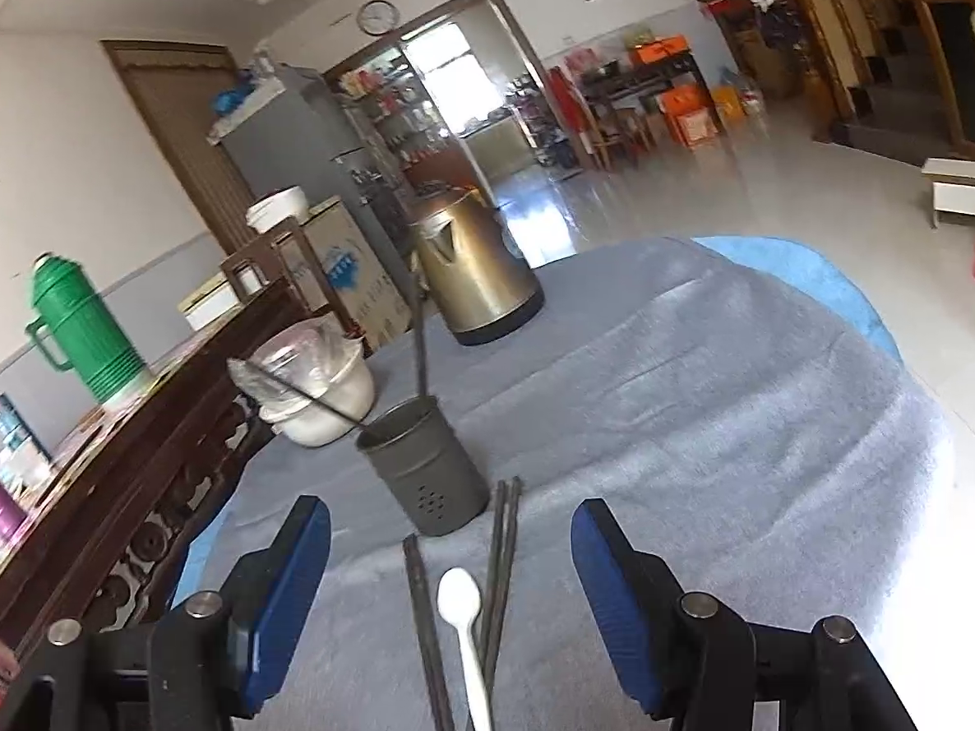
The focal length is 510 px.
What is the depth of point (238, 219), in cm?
279.1
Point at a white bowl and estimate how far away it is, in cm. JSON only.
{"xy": [280, 201], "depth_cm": 236.0}
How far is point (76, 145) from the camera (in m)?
1.730
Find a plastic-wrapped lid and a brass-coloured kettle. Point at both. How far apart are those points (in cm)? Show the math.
Plastic-wrapped lid: at (312, 350), depth ≈ 67.2 cm
Brass-coloured kettle: at (486, 291), depth ≈ 68.9 cm
Difference in the image plane ≈ 25.0 cm
Depth difference = 68.9 - 67.2 = 1.7 cm
Total distance = √(difference in the image plane² + depth difference²) = √(25.0² + 1.7²) = 25.1 cm
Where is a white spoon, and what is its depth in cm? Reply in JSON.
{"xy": [459, 595], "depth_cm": 34.7}
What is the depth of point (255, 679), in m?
0.066
